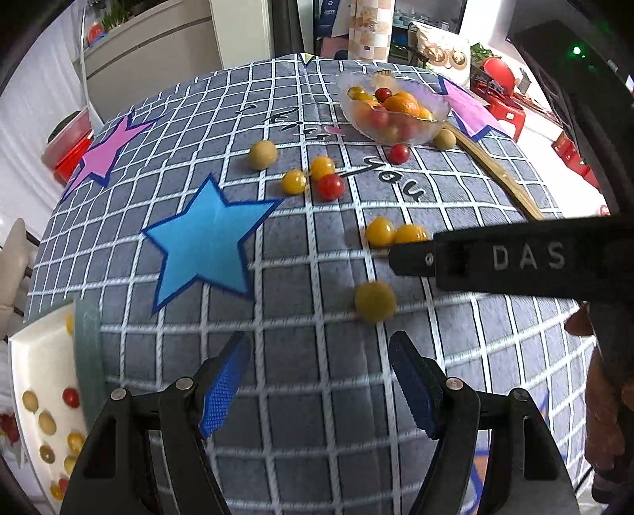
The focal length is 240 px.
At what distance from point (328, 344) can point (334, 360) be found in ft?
0.035

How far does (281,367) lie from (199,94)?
43.1 cm

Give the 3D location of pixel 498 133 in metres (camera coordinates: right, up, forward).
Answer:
(0.270, 0.206, 0.250)

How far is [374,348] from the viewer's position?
5.78 inches

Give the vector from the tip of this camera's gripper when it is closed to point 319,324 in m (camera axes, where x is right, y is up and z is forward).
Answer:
(0.001, 0.000, 0.023)

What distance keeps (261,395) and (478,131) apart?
400 mm

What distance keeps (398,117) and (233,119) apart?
0.655ft

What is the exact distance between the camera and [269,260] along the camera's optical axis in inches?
6.77

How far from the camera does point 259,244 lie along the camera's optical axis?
0.582ft

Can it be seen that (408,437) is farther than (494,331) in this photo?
No

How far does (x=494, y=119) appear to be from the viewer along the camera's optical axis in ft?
0.886

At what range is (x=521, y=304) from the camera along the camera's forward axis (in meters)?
0.156

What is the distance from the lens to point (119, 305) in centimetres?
15.5

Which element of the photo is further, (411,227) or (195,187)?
(195,187)

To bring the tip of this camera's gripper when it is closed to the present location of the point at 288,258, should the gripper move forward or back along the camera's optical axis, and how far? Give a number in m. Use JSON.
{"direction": "forward", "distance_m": 0.042}

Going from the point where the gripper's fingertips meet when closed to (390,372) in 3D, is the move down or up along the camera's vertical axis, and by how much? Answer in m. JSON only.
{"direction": "down", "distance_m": 0.029}

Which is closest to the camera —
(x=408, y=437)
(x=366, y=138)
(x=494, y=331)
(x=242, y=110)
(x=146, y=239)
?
(x=408, y=437)

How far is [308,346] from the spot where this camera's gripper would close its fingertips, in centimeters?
2.3

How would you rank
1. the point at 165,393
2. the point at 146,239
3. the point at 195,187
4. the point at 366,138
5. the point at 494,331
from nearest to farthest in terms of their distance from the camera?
the point at 165,393 → the point at 494,331 → the point at 146,239 → the point at 195,187 → the point at 366,138

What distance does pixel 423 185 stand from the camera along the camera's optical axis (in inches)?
7.93

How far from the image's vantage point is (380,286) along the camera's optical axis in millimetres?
145

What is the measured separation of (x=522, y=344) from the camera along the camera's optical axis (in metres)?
0.143

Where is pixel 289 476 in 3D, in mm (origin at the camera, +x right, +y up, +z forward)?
(-19, -129, 112)

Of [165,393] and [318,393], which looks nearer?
[165,393]

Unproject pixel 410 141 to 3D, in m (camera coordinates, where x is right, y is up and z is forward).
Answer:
(0.090, 0.128, 0.206)

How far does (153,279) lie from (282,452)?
0.523ft

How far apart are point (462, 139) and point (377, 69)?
8.72 inches
